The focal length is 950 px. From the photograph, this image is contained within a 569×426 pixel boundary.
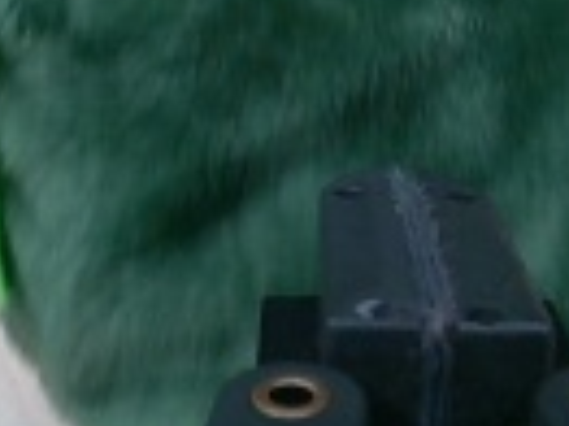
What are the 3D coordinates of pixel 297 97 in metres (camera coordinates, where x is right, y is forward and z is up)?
(0.002, 0.138, 0.017)

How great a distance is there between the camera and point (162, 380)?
111 mm

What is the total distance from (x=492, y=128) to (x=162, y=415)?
6.5 centimetres

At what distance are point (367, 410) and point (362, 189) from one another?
0.035 meters

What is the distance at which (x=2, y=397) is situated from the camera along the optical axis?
0.202 m

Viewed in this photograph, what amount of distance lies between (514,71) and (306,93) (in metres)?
0.034

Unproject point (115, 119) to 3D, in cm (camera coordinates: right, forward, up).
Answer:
(-2.0, 11.3, 1.1)

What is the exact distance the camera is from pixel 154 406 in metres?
0.113

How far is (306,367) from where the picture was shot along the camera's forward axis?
0.071m

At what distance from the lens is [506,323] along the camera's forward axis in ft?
0.235

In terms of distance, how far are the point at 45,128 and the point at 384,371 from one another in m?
0.056

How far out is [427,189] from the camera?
0.098 metres

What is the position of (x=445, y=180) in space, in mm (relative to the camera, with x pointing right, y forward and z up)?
(17, 100, 4)

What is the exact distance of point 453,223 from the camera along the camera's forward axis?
89 millimetres

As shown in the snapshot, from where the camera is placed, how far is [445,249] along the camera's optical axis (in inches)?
3.29

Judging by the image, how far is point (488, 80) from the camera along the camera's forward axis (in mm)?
144
